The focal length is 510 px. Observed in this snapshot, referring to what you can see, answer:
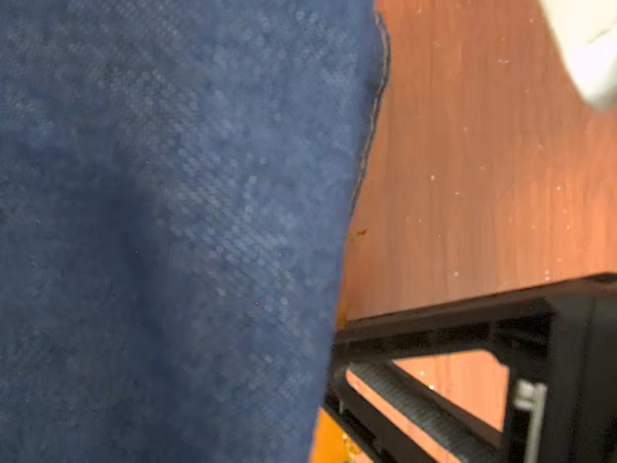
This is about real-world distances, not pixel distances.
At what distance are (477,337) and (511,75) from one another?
13.5 centimetres

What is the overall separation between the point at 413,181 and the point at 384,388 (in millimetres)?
71

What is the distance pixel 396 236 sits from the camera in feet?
0.63

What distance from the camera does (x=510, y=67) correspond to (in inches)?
8.73

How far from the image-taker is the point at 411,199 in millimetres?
196

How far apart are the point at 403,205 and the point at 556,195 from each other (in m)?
0.09

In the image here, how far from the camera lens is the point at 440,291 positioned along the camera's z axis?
0.21 meters

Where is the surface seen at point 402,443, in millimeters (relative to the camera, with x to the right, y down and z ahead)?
(23, 51, 137)

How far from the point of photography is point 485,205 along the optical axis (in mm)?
217

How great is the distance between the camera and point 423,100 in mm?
197

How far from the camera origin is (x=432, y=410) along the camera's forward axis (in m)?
0.16

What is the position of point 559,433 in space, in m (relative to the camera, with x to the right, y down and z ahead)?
(0.045, 0.035, 0.101)

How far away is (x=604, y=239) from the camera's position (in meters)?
0.26

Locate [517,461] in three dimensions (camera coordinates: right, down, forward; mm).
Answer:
(42, 44, 112)

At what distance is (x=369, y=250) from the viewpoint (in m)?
0.19
